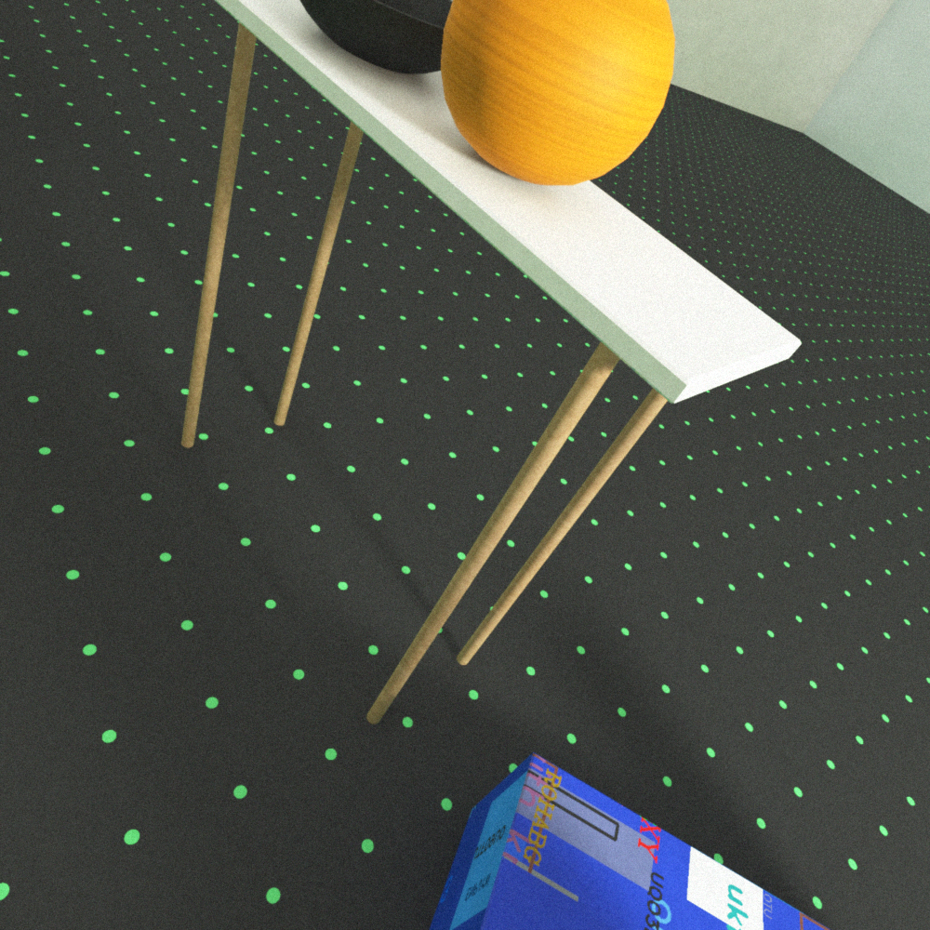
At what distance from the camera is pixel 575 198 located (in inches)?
9.13

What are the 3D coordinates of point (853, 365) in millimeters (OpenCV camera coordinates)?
(607, -156, 1024)

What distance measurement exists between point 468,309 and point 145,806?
52.3 cm

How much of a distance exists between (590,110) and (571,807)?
252 mm

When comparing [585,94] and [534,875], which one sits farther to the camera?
[534,875]

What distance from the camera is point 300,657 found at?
13.45 inches

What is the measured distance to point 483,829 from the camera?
284 millimetres

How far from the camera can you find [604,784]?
0.357 meters

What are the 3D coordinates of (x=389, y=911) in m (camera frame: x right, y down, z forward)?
(-0.032, 0.189, 0.277)

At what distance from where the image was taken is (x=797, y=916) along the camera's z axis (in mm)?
269

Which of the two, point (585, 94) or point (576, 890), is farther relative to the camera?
point (576, 890)

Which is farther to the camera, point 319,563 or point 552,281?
point 319,563

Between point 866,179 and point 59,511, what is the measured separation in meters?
3.492

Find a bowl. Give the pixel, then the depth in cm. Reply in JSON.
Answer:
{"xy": [386, 31], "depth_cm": 23.0}

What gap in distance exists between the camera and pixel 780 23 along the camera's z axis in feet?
8.876

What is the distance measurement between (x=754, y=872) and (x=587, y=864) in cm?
16.5

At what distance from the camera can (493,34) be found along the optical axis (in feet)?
0.587

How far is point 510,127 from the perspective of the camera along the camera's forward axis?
191 mm
